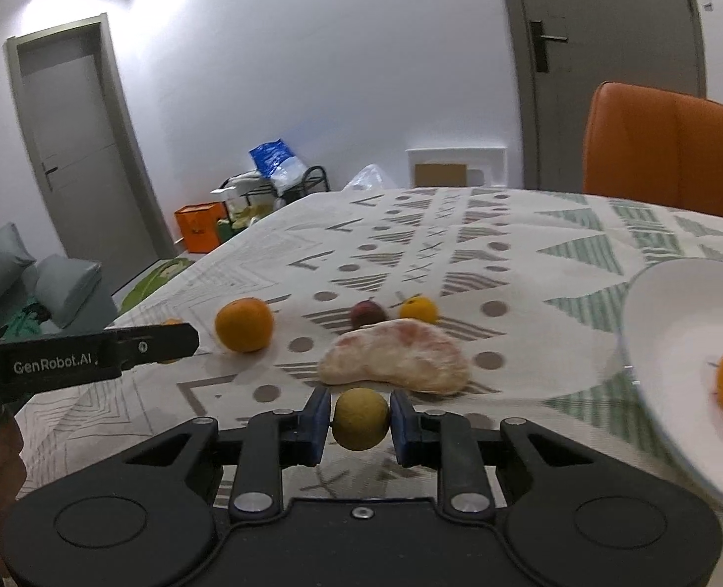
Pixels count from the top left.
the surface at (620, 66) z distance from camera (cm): 102.7
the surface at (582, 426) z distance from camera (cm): 15.4
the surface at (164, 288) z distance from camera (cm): 38.6
